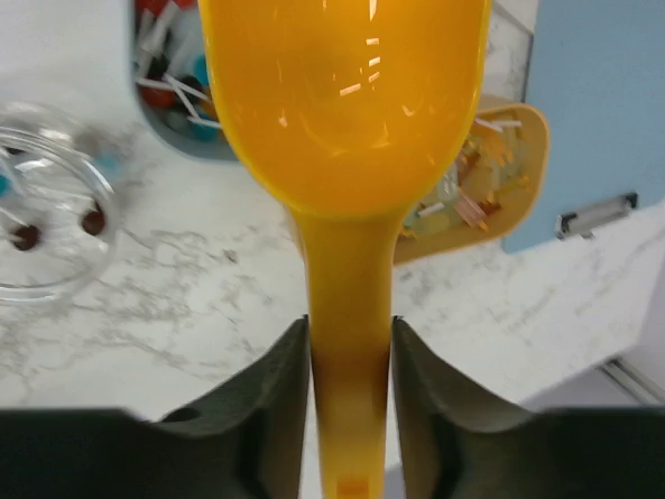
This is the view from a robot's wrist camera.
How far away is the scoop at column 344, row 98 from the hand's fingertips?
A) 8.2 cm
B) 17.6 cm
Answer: A
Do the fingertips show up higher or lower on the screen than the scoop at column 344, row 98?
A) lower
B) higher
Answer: A
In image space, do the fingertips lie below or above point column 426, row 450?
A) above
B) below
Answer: A
